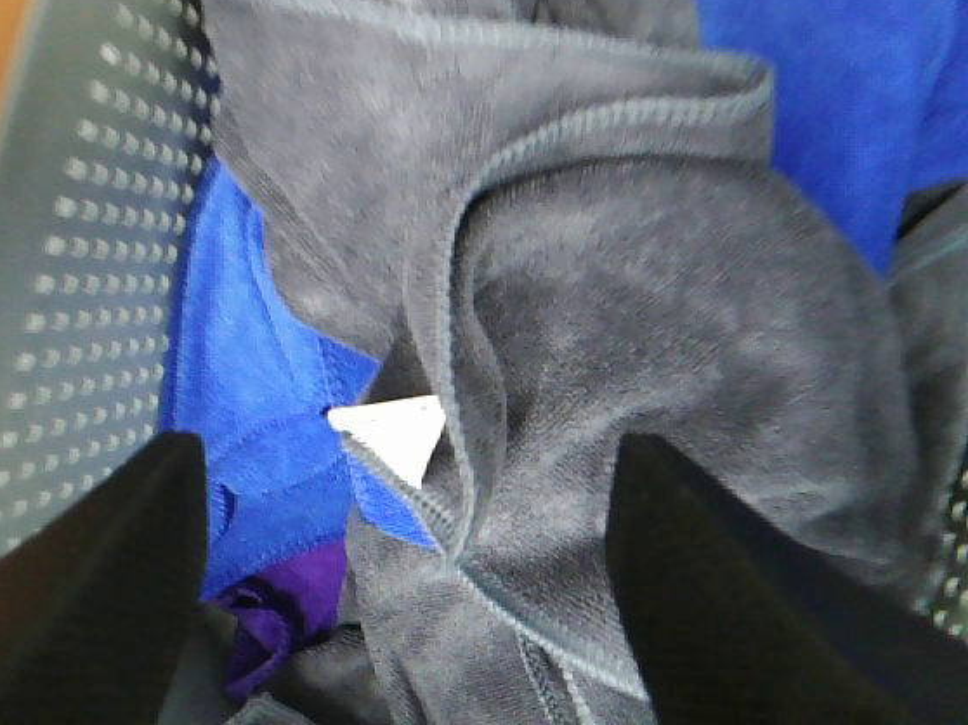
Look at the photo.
Question: With respect to the TCP, which is closer, the small white tag or the crumpled slate grey-blue terry towel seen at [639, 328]?
Answer: The small white tag

Question: how far to the bright blue cloth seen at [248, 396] from the fingertips
No need to be exact.
Answer: ~0.19 metres

